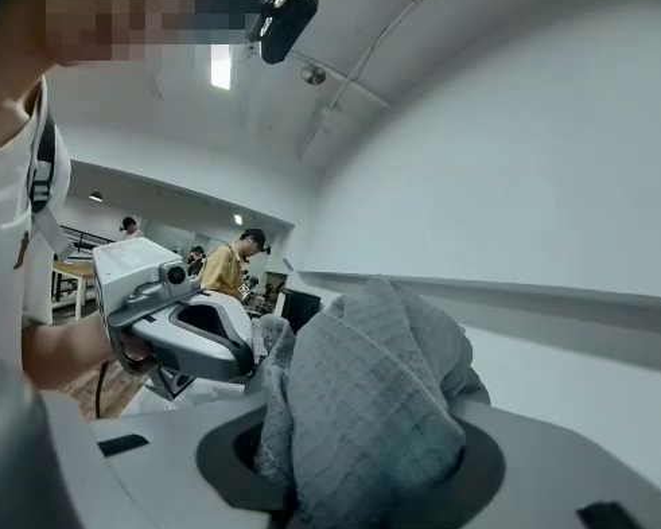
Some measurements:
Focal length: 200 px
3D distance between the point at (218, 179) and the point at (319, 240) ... 174 centimeters
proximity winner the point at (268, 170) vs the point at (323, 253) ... the point at (323, 253)
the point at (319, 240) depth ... 229 centimeters
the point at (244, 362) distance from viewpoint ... 13 centimeters
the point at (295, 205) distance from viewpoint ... 303 centimeters
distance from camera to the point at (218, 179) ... 263 centimeters
